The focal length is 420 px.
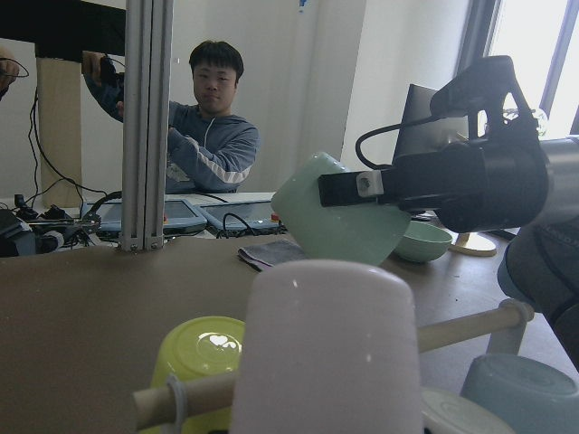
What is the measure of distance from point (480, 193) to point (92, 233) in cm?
88.0

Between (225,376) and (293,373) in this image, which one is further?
(225,376)

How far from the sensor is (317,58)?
257.7 centimetres

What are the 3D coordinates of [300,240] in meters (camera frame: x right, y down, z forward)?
(0.008, 0.015, 0.299)

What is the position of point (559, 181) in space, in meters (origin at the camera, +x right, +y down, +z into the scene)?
(0.175, -0.025, 0.273)

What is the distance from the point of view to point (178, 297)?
57.4 centimetres

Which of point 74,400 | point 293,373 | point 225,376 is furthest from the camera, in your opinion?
point 74,400

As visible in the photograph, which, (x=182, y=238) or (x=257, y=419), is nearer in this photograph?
(x=257, y=419)

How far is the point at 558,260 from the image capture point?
0.349 metres

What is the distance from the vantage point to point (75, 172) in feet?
3.800

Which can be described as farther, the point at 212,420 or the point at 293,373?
the point at 212,420

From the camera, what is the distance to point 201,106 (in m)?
1.625

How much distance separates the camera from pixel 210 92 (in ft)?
5.172

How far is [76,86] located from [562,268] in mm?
1165

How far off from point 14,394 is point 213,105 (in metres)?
1.364

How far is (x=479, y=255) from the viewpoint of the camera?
92.6 cm

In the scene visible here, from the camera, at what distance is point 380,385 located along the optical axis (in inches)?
3.94

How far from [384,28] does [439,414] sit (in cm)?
260.5

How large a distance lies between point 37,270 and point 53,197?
0.626 meters

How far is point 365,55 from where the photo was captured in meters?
2.419

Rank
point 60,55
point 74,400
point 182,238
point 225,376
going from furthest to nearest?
point 60,55
point 182,238
point 74,400
point 225,376

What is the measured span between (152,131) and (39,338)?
1.119 ft

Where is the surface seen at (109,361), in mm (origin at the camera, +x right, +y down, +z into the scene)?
(-186, 146, 432)
